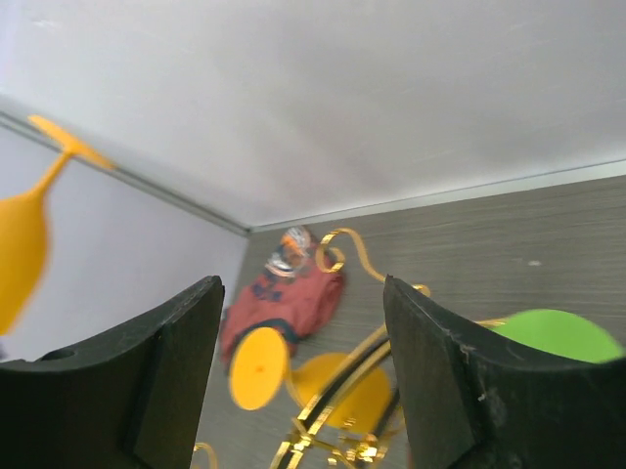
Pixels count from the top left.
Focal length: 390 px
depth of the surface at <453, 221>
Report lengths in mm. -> Around 584 millimetres.
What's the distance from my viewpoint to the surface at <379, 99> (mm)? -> Around 464 millimetres.
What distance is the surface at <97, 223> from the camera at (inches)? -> Around 33.3 inches.
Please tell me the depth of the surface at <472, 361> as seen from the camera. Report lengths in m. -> Around 0.071 metres.
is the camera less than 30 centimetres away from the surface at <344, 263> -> No.
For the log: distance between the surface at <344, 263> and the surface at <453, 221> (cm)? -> Around 21.9 centimetres.
